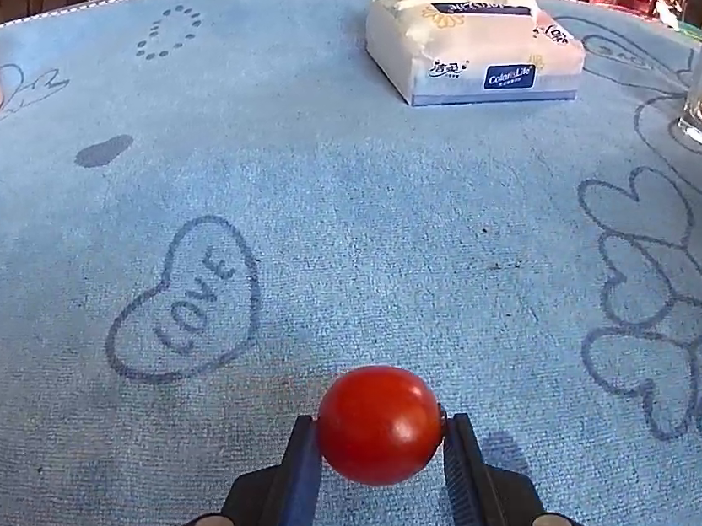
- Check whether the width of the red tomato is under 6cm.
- yes
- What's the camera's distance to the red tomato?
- 10.8cm
